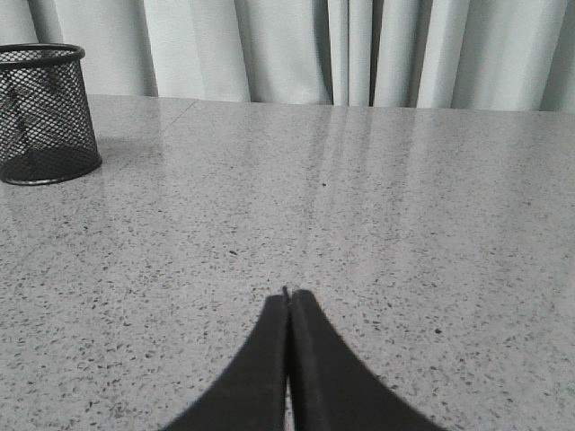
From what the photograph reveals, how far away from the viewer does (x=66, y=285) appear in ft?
0.81

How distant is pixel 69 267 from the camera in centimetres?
26.3

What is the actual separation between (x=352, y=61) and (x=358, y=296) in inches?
16.61

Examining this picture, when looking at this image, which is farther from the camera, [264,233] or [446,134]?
[446,134]

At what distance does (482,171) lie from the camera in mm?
399

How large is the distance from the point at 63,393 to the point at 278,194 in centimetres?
20.9

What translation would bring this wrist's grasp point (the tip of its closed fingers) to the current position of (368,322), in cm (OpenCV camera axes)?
(3.9, 2.8, 10.7)

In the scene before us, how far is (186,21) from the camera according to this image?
1.855 feet

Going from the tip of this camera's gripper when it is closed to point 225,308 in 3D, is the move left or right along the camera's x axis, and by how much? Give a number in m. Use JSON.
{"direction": "left", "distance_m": 0.035}

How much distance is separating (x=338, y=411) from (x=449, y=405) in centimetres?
14.2

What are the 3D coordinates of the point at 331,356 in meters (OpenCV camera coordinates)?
(0.007, 0.028, 0.081)

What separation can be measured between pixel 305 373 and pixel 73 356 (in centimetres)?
16.6

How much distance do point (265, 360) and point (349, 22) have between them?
0.56 meters

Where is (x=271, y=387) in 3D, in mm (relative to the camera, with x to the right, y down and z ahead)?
(-3, 29, 72)

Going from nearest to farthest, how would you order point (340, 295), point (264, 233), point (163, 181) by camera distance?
point (340, 295)
point (264, 233)
point (163, 181)

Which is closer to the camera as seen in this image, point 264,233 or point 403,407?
point 403,407

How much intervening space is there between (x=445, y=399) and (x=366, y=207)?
0.17 m

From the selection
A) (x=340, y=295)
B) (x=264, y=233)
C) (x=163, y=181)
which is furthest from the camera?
(x=163, y=181)

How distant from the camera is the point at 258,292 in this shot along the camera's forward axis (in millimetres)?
245

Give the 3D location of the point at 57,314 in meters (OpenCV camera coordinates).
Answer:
(-0.119, 0.055, 0.227)

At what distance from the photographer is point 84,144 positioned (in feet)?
1.26

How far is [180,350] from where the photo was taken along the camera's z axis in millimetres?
206

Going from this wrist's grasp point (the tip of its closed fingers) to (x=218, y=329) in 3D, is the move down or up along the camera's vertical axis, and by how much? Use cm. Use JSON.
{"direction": "down", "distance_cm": 2.9}

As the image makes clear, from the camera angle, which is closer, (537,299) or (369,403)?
(369,403)

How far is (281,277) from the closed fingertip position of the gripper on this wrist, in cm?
14.0

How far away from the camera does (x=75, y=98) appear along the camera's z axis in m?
0.36

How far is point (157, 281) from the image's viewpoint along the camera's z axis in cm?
25.2
